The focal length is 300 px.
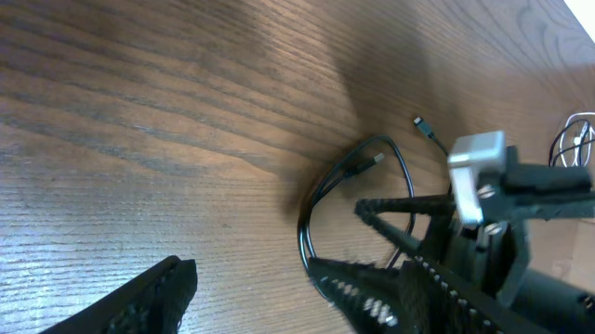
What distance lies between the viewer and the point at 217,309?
0.214 metres

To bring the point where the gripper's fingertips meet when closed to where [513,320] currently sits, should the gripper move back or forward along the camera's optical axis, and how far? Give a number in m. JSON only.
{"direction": "back", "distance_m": 0.036}

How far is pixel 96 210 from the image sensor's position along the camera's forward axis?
16.5cm

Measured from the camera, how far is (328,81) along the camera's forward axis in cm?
24.7

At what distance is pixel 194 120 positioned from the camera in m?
0.190

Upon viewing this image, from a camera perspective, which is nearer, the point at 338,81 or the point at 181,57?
the point at 181,57

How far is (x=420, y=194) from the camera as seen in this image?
0.344 meters

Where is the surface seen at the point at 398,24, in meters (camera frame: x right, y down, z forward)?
(0.095, -0.138, 0.289)

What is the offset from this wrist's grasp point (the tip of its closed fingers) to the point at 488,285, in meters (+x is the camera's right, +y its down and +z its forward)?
(0.100, 0.028, 0.062)

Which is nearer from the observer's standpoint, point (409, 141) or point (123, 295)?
point (123, 295)

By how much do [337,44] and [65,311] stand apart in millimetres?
255

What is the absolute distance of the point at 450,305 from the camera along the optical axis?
7.3 cm

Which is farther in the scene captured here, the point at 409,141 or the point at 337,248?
the point at 409,141

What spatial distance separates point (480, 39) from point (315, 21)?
268 mm

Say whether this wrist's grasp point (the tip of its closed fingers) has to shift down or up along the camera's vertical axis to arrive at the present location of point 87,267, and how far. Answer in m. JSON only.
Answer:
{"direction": "down", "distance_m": 0.022}

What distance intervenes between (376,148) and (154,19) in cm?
20.9

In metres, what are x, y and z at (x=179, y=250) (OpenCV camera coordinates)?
(-0.077, 0.054, 0.194)

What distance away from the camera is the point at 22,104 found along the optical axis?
0.467 ft

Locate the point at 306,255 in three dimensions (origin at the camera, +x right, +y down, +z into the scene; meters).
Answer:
(0.006, 0.075, 0.256)

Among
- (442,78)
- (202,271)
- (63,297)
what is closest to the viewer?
(63,297)

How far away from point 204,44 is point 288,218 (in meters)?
0.138

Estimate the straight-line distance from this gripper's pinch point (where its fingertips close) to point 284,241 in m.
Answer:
0.148

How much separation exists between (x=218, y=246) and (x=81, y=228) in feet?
0.264

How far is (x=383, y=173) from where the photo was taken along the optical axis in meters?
0.301

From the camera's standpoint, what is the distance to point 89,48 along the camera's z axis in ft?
0.507

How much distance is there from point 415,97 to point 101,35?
0.276 meters

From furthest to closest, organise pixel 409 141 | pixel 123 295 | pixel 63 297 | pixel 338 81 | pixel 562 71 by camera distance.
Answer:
pixel 562 71 > pixel 409 141 > pixel 338 81 > pixel 63 297 > pixel 123 295
